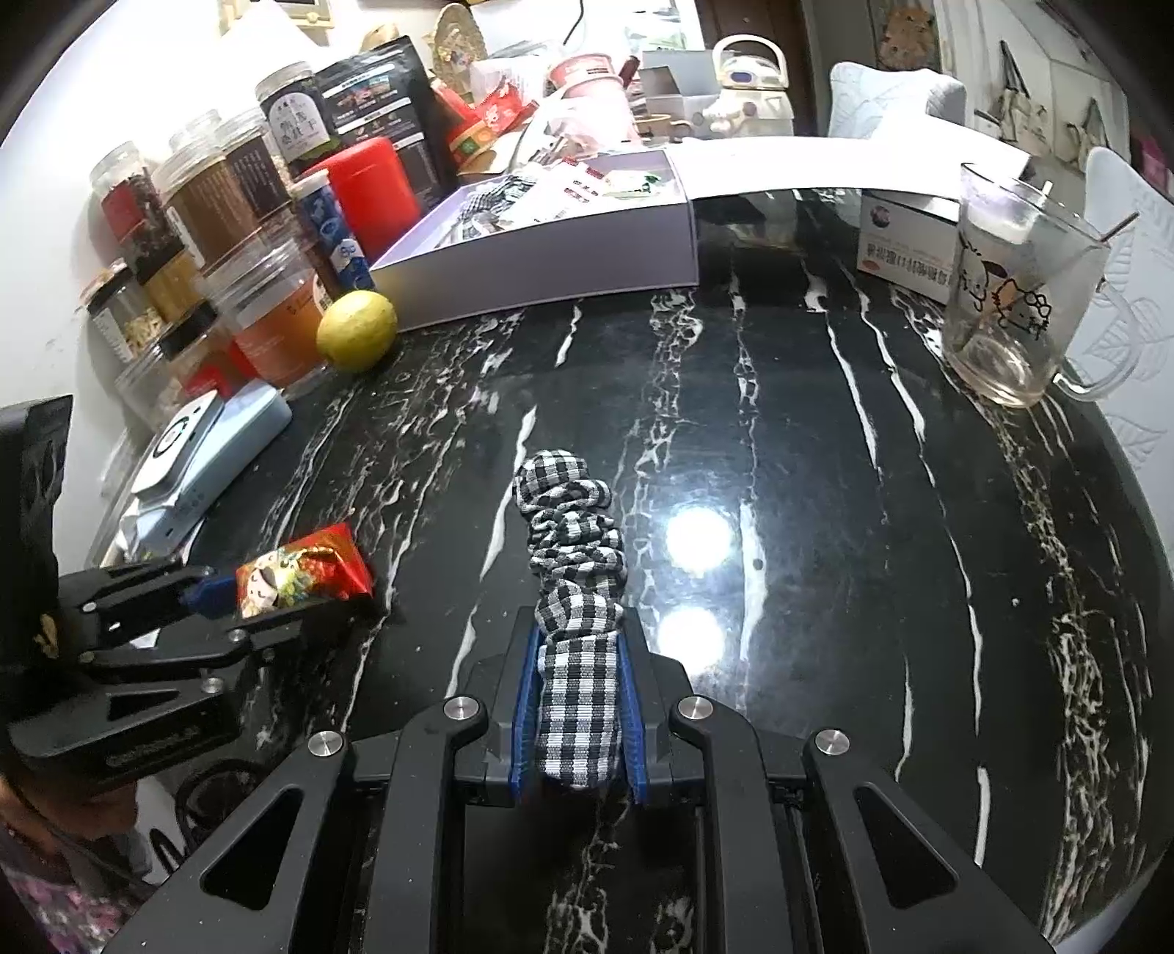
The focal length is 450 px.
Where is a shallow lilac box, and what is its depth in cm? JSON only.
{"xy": [642, 246], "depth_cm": 24.3}
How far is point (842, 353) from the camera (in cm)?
19.7
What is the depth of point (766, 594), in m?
0.137
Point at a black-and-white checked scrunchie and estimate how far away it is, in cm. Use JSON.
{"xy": [577, 548], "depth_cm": 11.5}
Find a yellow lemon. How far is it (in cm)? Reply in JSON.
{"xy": [356, 332], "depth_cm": 25.3}
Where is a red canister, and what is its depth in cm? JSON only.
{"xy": [368, 180], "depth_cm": 28.8}
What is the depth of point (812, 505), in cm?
15.1
